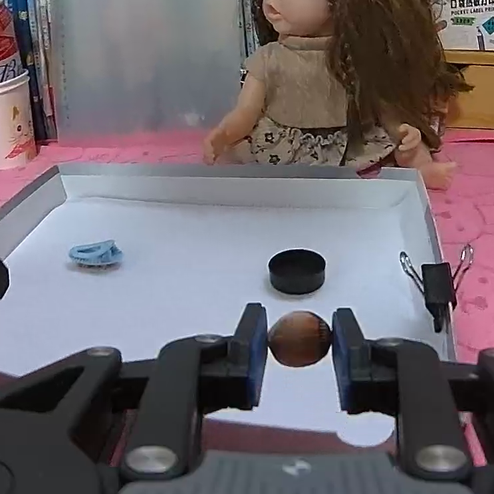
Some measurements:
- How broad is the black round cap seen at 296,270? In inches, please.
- about 1.3 inches
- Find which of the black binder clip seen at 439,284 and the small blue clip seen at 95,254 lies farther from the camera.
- the small blue clip
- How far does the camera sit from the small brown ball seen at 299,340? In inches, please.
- about 5.2 inches
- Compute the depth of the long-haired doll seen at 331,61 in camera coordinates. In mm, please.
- about 403 millimetres
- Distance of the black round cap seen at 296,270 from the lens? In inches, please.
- about 11.3 inches
